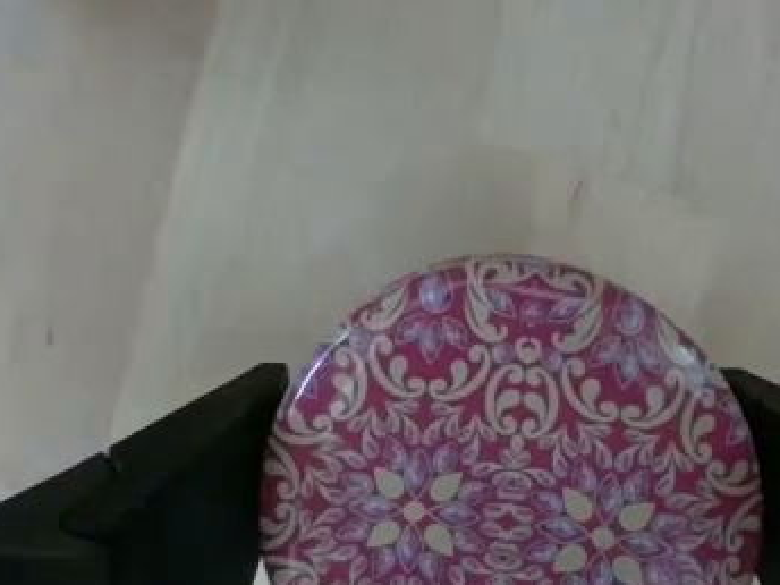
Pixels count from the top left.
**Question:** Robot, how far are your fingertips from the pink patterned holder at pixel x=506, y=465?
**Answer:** 2.6 centimetres.

